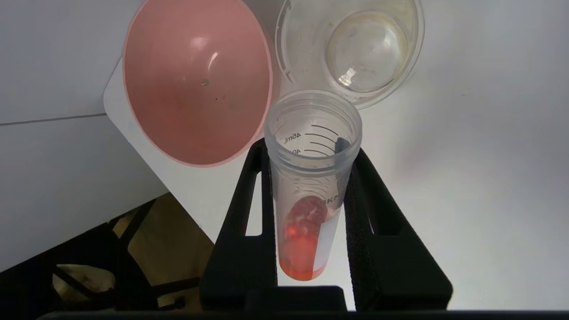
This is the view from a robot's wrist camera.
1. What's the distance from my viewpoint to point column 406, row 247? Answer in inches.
2.9 in
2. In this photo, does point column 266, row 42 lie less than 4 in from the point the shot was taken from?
no
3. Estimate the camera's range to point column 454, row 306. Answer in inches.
10.7 in
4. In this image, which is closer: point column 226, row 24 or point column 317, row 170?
point column 317, row 170
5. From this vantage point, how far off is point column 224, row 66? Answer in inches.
11.7 in
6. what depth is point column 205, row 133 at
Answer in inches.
11.6 in
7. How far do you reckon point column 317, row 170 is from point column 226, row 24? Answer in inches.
8.7 in
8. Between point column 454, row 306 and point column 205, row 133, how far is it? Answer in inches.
11.7 in
